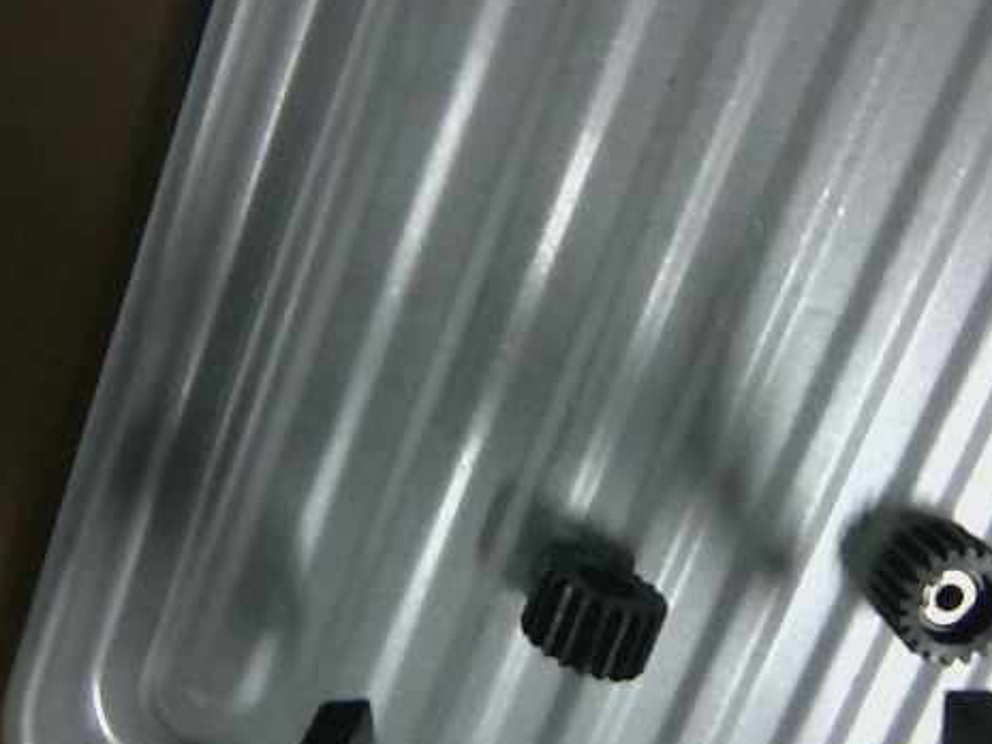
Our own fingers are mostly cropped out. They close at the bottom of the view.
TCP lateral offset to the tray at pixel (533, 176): 1.9 cm left
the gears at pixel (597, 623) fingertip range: 2.4 cm
